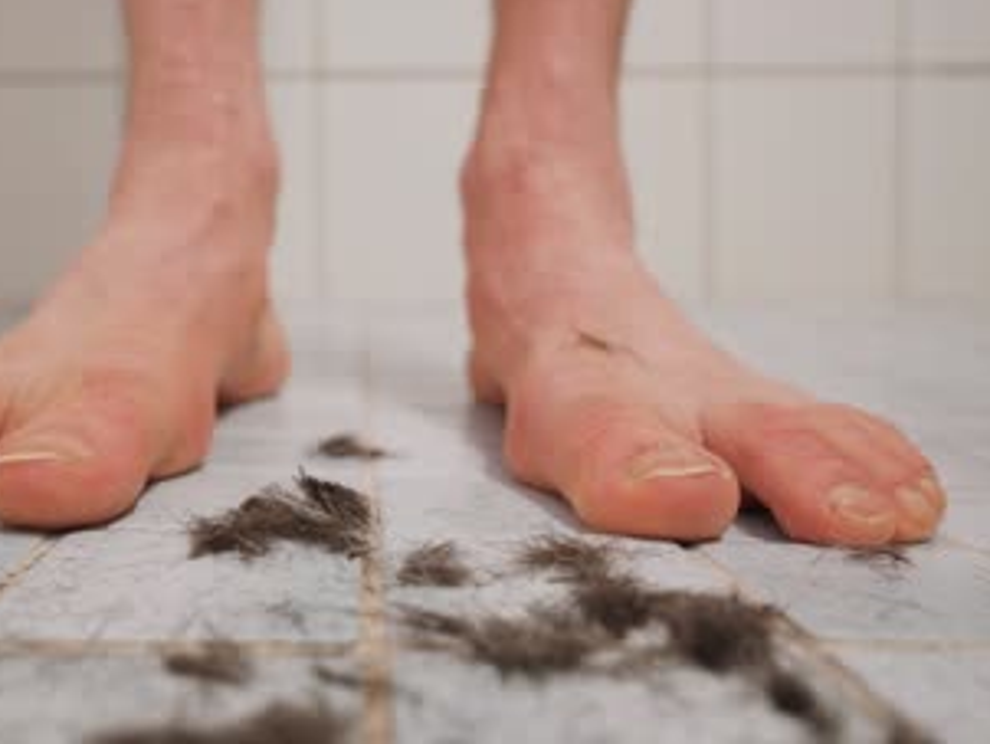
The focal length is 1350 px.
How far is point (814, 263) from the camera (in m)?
1.026
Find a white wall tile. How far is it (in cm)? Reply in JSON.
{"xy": [804, 188], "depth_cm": 101.9}
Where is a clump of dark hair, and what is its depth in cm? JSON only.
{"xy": [513, 640], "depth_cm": 26.6}
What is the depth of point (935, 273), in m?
1.028
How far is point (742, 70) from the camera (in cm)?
100.8
